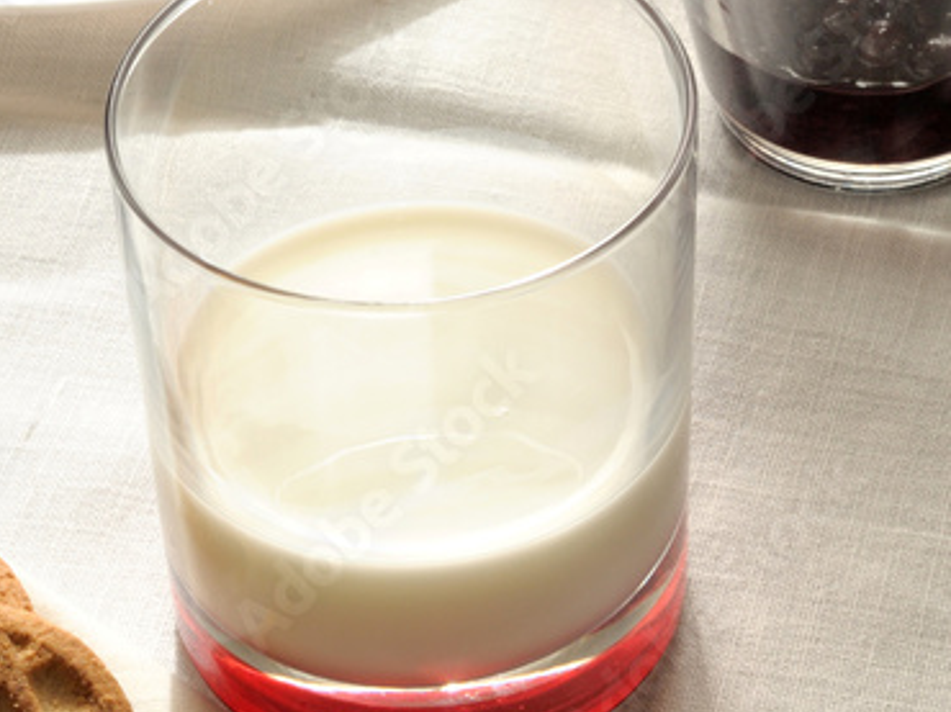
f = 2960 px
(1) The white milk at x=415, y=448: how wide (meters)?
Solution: around 0.07 meters
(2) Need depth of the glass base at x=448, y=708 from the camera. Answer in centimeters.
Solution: around 44 centimeters
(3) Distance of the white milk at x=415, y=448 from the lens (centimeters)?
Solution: around 43 centimeters
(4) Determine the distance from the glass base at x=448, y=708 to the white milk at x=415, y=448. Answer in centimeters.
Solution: around 4 centimeters
